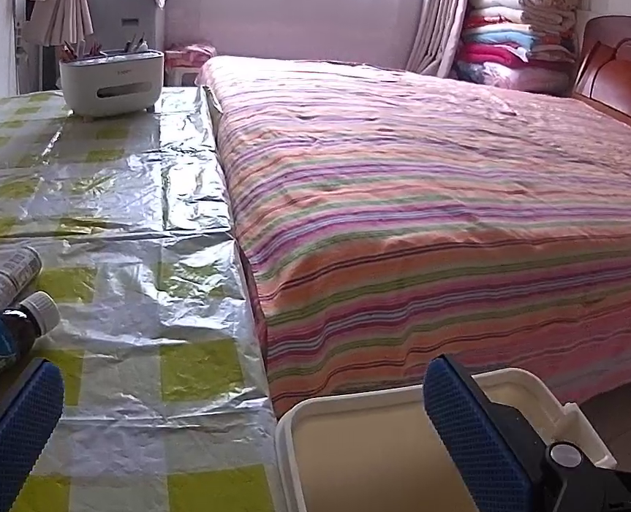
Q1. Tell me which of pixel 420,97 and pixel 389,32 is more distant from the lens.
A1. Pixel 389,32

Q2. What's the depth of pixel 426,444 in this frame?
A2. 318 millimeters

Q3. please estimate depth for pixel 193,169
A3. 588 millimeters

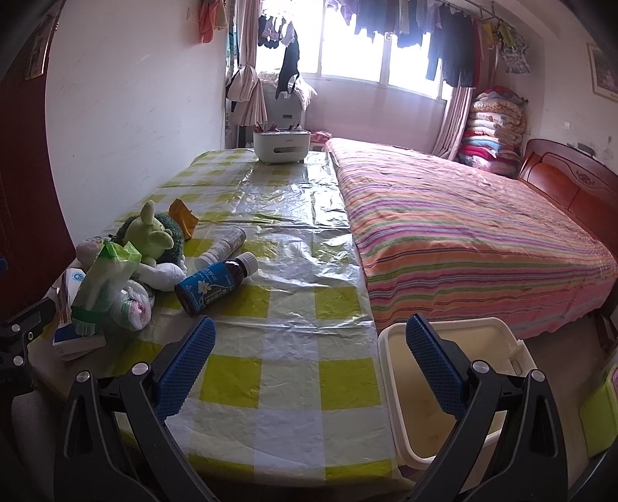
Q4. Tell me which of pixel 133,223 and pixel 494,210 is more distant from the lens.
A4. Pixel 494,210

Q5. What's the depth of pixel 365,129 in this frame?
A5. 2475 millimeters

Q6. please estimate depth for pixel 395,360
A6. 271 millimeters

